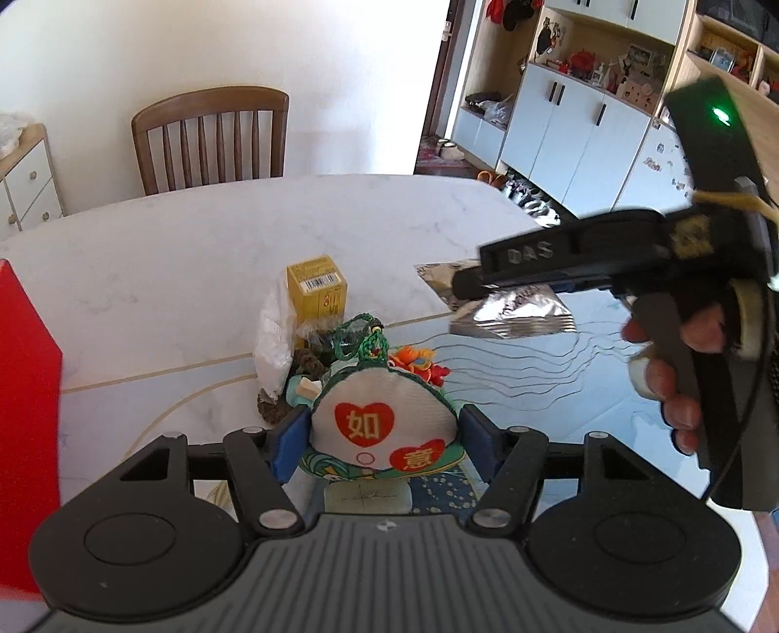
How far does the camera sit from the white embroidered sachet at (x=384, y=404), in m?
0.126 metres.

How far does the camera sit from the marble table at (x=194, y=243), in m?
0.346 metres.

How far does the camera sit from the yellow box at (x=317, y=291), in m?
0.224 metres.

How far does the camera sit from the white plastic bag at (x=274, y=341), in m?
0.226 metres.

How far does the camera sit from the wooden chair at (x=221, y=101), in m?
0.785 metres.

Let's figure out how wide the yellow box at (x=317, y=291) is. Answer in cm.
3.9 centimetres.

